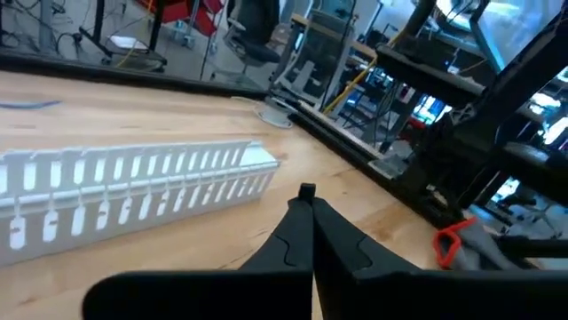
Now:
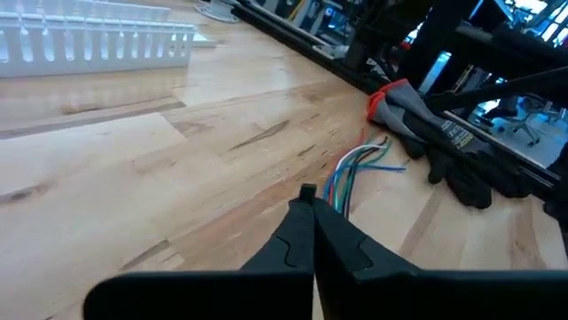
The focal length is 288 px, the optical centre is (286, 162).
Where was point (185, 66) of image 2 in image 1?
[256, 199]
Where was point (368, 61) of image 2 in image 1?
[428, 187]
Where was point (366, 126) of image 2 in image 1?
hidden
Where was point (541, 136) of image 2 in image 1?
[563, 228]
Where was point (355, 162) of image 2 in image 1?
out of view
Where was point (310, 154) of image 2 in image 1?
out of view
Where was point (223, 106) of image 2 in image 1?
hidden
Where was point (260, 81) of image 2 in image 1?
hidden
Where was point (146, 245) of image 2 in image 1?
out of view
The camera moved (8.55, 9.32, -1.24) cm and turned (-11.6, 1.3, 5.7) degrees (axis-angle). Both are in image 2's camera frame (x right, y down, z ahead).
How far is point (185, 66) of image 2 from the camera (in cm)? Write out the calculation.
Same point in image 1: (256, 199)
Lens distortion: small
Without the rotation = (256, 199) rotated by (11.6, -1.3, -5.7) degrees = (250, 144)
Shift in y = 144 − 66 = 78 px
Pixels from centre = 144 − 162 = -18 px
Depth = (focal length × move down − pixels from centre × move ahead) ÷ shift = (288 × 9.32 − (-18) × (-1.24)) ÷ 78 = (2684.16 − 22.32) ÷ 78 = 2661.84 ÷ 78 = 34.1 cm
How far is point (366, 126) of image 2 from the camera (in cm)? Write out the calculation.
Same point in image 1: hidden, so can't triangulate
Estimated depth ≈ 38.8 cm
